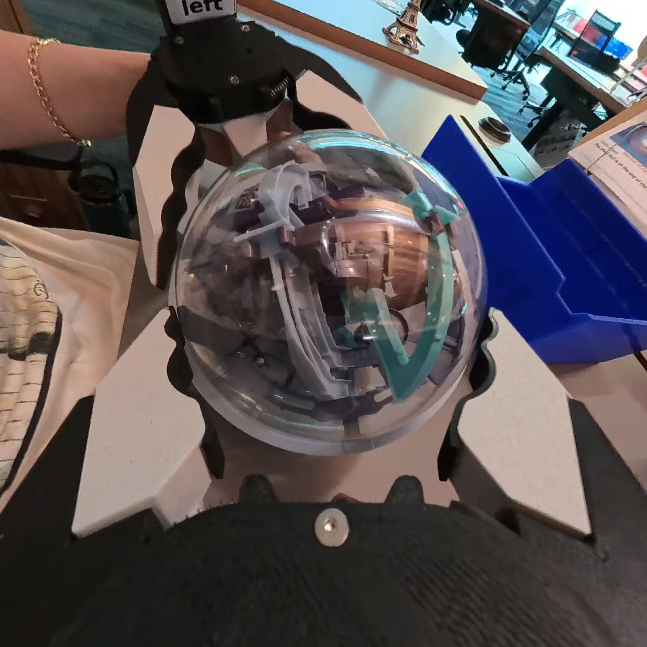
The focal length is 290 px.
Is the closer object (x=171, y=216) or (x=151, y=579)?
(x=151, y=579)

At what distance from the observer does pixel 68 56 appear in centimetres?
22.5

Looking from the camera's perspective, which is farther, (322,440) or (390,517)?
(322,440)

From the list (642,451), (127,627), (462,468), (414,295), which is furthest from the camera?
(642,451)

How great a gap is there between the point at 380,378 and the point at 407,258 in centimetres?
4.5

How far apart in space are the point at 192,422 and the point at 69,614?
3.4 cm

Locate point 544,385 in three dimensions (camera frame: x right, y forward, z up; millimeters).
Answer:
(62, 81, -17)

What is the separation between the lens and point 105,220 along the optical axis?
90.8 cm

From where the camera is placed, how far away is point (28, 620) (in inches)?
1.75

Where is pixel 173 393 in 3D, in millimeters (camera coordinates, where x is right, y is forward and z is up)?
(-40, 81, -19)

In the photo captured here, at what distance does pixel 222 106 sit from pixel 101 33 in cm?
253.7

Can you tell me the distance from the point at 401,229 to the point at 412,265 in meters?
0.01

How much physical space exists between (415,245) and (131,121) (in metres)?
0.17

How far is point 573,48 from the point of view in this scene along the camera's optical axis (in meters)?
3.19

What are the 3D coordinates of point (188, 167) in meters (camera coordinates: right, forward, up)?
(-0.076, 0.169, 0.088)

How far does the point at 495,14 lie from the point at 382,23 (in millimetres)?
2953

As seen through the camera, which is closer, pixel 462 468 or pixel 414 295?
pixel 462 468

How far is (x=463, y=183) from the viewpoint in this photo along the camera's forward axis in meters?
0.32

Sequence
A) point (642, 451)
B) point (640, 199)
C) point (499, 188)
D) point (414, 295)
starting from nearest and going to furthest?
point (414, 295)
point (499, 188)
point (642, 451)
point (640, 199)

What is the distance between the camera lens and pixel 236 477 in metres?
0.18

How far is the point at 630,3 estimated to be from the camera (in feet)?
11.14

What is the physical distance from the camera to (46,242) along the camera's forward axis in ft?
0.84

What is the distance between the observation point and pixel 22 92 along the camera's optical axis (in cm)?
22.9
